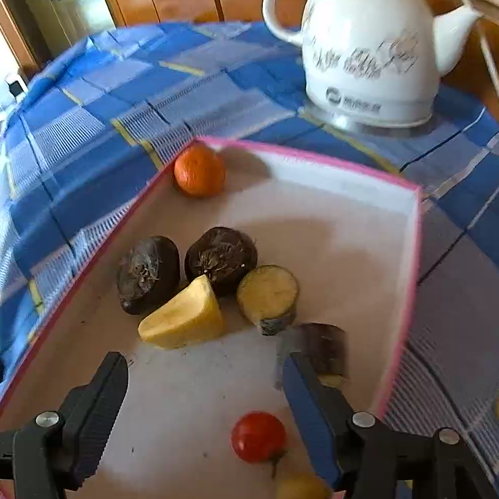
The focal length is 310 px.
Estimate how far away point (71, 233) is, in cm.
26.0
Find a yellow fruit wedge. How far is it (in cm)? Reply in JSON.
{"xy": [183, 318], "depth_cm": 15.5}
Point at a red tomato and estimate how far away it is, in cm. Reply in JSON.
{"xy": [258, 436], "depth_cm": 12.7}
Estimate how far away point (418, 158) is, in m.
0.224
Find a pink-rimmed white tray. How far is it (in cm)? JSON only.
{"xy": [413, 244], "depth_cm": 15.5}
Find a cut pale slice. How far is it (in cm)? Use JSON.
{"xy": [268, 297], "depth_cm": 16.0}
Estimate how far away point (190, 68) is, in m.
0.422
